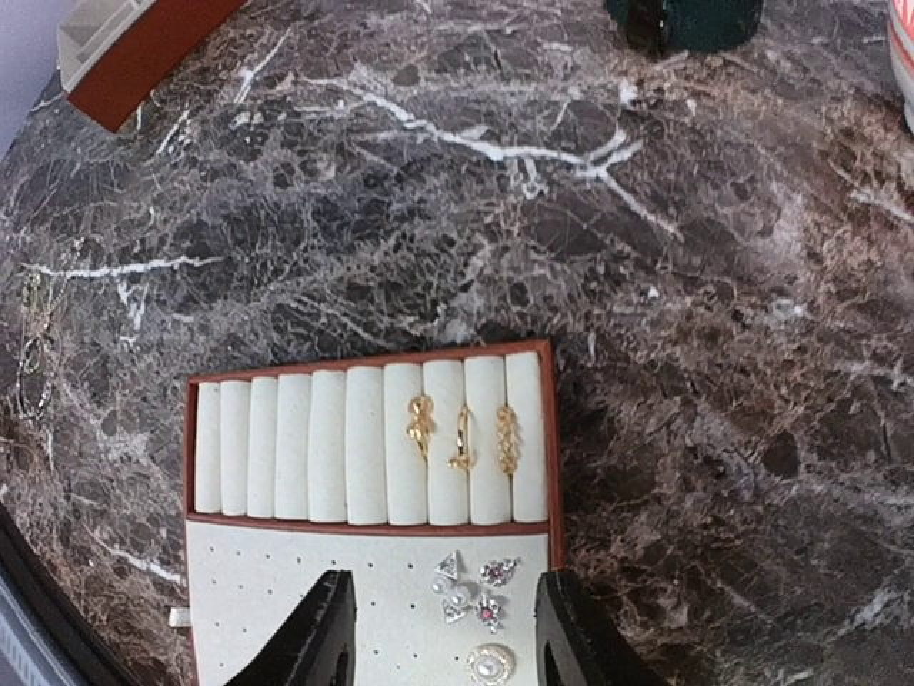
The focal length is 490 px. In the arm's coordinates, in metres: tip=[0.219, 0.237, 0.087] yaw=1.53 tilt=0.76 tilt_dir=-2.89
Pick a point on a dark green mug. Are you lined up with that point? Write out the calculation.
Dark green mug: at (659, 25)
Spot straight below the gripper: (492, 553)
Gap right in the picture ≈ 0.081 m
Gap up in the picture ≈ 0.191 m
Picture right, in the arm's axes = (cos(yaw), sin(yaw)) = (cos(1.53), sin(1.53)) = (0.041, 0.999)
Picture up, in the arm's axes = (-sin(yaw), cos(yaw)) = (-0.999, 0.041)
Move = gap right × picture right + gap up × picture up = 0.081 × (0.041, 0.999) + 0.191 × (-0.999, 0.041) = (-0.187, 0.089) m
Goal = tip + move = (0.219, 0.237) + (-0.187, 0.089) = (0.032, 0.326) m
Length of the move = √((-0.187)² + 0.089²) = 0.207 m
Lined up (within 0.02 m)? 0.207 ≥ 0.02, so no
